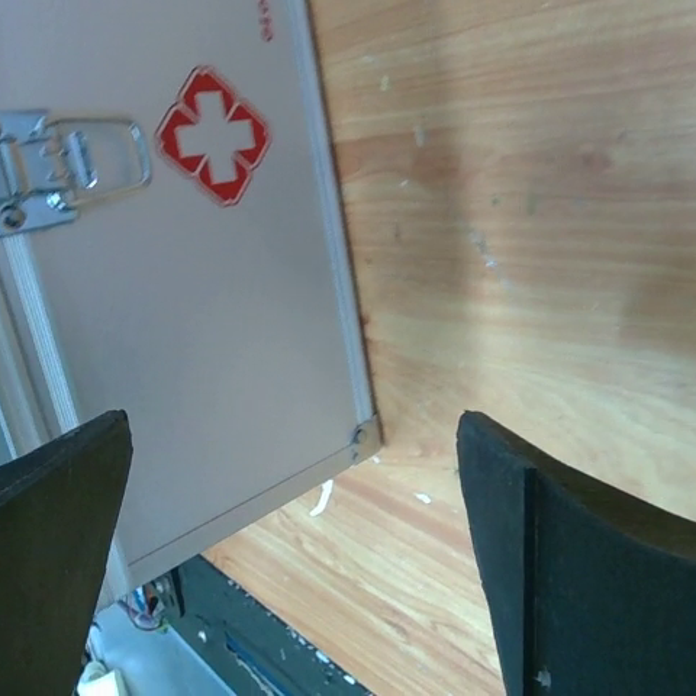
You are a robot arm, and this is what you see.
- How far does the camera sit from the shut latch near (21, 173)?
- 162 mm
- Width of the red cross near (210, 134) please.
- 32 mm
